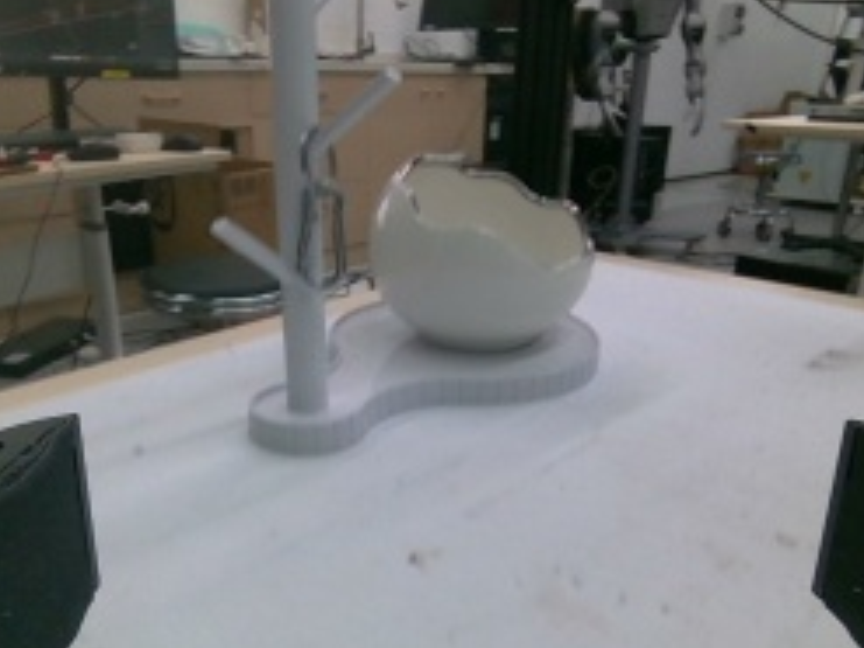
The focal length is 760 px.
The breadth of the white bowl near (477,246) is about 12.3 centimeters.
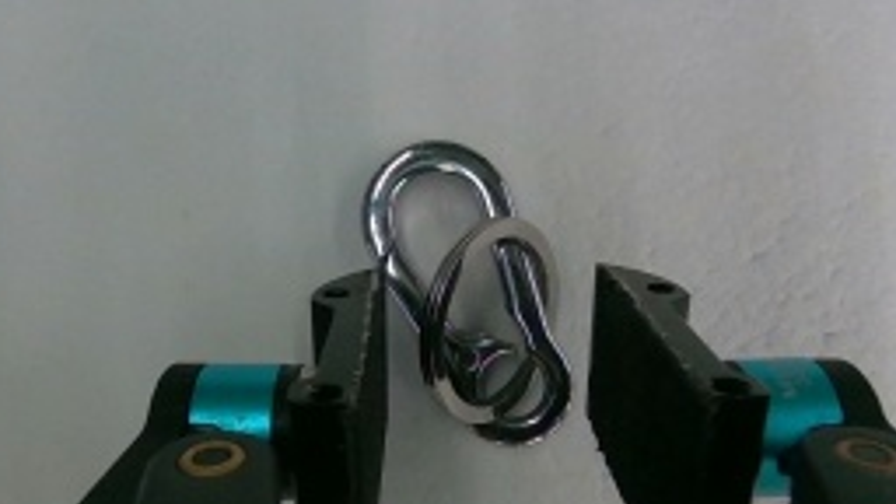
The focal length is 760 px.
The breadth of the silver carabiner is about 2.4 centimeters.
